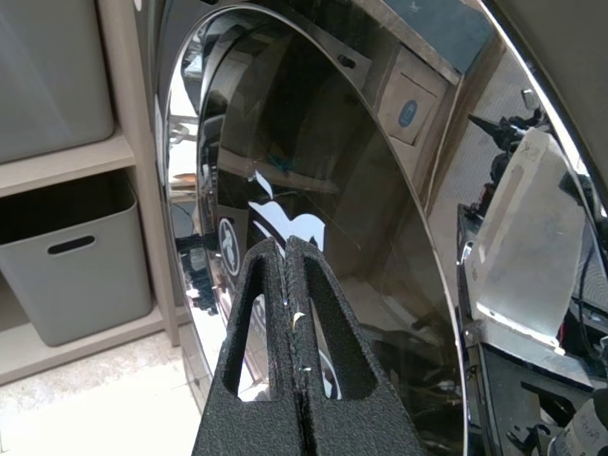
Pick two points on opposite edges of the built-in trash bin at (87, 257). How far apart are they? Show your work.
Actual span ≈ 23.7 cm
Opposite edges: (5, 277), (142, 244)
Apparent span = sqrt((142 - 5)^2 + (277 - 244)^2) = 141 px
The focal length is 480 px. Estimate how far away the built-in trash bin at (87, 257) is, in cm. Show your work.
Distance = focal length * actual span / apparent span = 480 * 23.7 / 141 = 80.7 cm
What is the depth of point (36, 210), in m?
0.954
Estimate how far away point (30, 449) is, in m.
0.875
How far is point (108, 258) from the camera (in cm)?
86.8
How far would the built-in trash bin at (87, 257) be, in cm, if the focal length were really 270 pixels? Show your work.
Distance = focal length * actual span / apparent span = 270 * 23.7 / 141 = 45.4 cm
